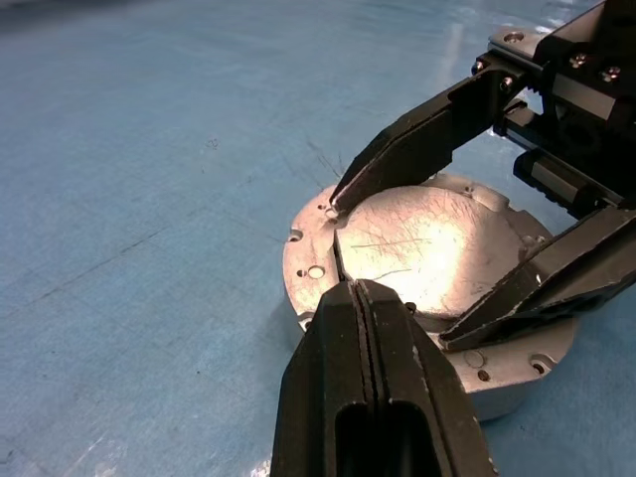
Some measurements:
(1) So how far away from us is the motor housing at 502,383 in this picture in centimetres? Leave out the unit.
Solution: 9.7
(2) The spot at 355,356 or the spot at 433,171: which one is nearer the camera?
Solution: spot at 355,356
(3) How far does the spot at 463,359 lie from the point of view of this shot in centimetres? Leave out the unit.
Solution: 10.1
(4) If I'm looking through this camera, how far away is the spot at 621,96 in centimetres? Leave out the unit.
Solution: 10.4
